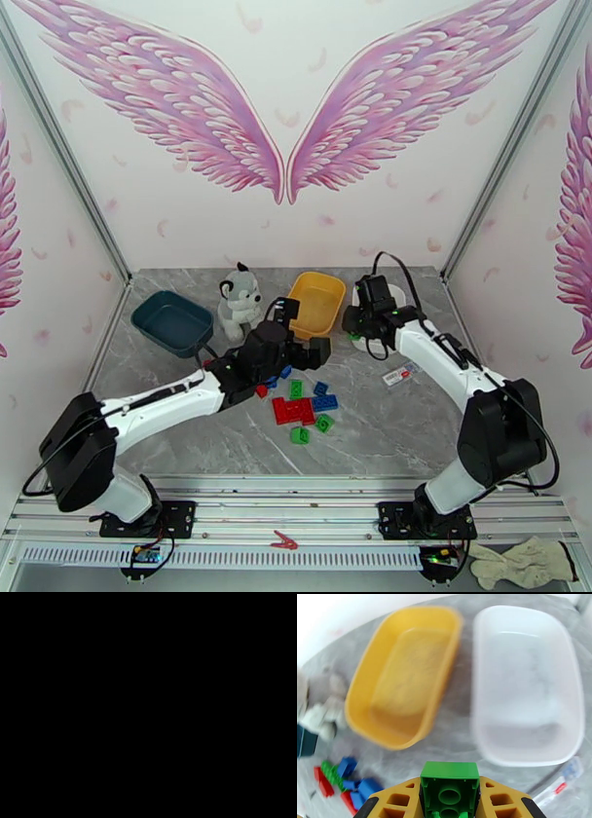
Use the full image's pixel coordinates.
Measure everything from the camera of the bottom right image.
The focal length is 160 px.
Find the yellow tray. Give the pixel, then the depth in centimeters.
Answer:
(407,675), 28.1 centimeters

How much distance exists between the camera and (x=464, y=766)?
8.0 centimetres

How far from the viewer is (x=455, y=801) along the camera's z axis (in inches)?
2.70

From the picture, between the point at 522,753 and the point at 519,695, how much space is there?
9.3 cm

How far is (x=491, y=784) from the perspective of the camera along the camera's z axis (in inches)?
3.06

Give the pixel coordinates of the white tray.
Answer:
(572, 668)

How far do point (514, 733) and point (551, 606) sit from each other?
344mm

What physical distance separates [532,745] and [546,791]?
8.5 centimetres

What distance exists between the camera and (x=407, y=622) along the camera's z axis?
0.279 m

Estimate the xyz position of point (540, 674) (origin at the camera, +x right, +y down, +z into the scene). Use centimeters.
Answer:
(16.2, -5.7, 23.4)

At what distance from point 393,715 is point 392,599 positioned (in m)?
0.294

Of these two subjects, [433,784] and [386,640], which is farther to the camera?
[386,640]

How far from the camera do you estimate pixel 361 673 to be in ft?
0.797

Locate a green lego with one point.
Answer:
(449, 781)

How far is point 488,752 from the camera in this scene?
0.170 meters

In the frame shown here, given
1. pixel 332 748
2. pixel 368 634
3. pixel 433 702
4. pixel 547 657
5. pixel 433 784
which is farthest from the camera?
pixel 368 634

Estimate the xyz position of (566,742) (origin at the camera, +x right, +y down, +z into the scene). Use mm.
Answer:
(174, 52, 172)

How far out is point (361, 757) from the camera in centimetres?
27.1

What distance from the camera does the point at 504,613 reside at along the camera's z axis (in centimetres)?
21.4

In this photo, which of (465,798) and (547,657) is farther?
(547,657)
